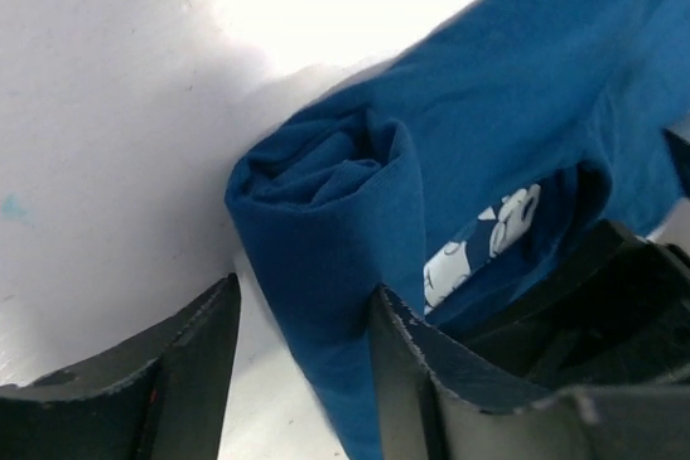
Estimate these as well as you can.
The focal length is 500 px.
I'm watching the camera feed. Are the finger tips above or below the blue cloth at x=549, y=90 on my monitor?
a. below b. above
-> a.
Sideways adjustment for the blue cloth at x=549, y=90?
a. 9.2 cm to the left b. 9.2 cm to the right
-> b.
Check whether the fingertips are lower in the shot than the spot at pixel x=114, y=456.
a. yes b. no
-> b.
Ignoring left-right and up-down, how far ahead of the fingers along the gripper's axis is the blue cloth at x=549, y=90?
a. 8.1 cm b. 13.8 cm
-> a.
